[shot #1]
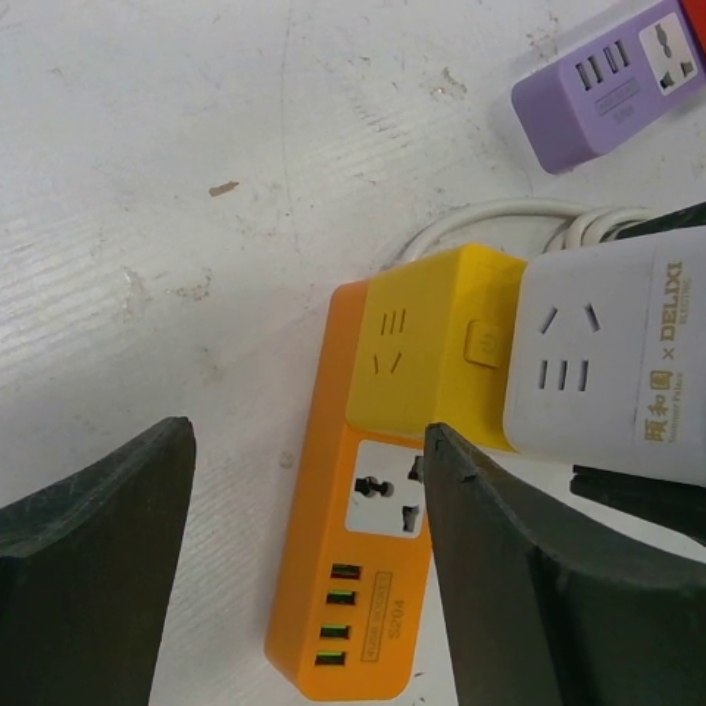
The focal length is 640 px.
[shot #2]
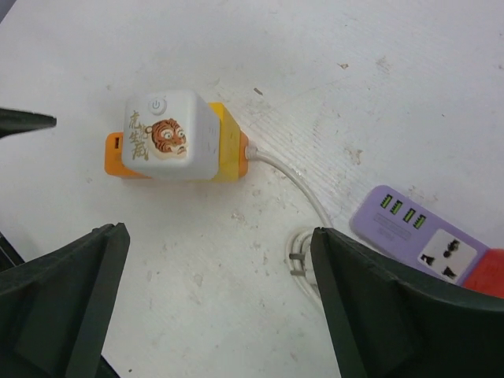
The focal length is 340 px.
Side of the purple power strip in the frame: right.
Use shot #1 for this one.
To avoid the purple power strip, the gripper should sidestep left.
